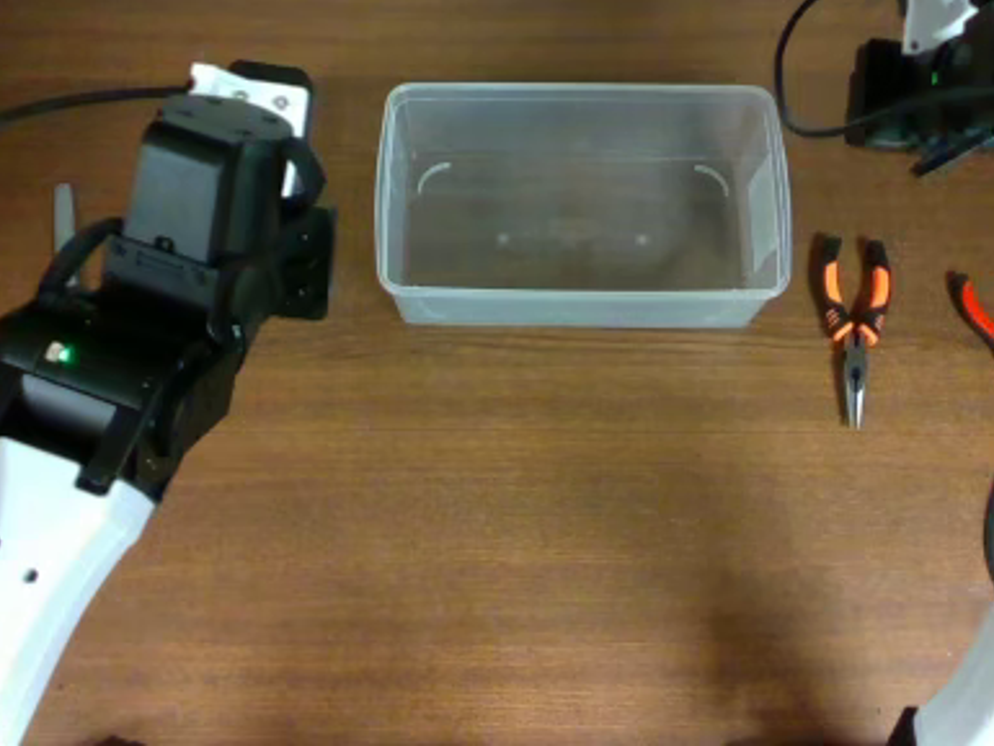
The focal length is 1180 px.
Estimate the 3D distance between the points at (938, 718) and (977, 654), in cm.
6.2
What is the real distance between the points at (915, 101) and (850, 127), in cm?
4.6
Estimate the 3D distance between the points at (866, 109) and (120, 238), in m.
0.489
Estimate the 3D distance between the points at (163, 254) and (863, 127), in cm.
47.2
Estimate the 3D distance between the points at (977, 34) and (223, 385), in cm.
44.1
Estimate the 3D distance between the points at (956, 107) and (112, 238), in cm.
50.2
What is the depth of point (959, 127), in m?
0.733
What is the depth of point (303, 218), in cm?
60.8
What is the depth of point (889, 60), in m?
0.766
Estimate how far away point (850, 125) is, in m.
0.779
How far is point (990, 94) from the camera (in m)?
0.683
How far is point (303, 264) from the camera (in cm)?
61.8
